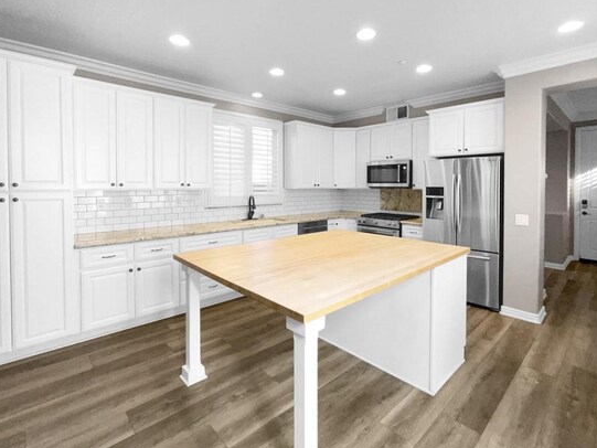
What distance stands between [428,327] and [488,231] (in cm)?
204

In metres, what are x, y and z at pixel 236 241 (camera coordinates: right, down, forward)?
(-0.74, 0.21, 4.15)

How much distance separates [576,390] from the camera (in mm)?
2239

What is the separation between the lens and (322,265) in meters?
2.06

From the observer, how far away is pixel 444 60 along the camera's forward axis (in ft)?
11.1

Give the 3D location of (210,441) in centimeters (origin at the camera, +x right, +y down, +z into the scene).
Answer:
(-48, 120, 186)

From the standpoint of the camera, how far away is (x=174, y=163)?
389 centimetres

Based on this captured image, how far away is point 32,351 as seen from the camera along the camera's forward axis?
2.85 m

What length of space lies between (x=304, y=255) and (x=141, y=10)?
2134 millimetres

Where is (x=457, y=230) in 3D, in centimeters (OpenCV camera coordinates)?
(189, 7, 395)

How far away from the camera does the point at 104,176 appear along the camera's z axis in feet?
11.3

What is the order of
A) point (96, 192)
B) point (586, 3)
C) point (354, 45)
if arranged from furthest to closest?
point (96, 192) → point (354, 45) → point (586, 3)

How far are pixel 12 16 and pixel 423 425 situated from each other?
13.2 ft

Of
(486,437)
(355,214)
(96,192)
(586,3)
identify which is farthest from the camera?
(355,214)

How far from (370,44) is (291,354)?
2797 mm

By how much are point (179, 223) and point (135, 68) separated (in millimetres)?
1755

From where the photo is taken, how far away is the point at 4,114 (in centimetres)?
263

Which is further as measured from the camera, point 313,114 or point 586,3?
point 313,114

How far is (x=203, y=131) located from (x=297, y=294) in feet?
10.2

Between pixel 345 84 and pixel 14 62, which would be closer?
pixel 14 62

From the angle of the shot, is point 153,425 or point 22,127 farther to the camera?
point 22,127

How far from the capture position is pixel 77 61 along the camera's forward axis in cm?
344

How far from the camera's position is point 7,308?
269cm
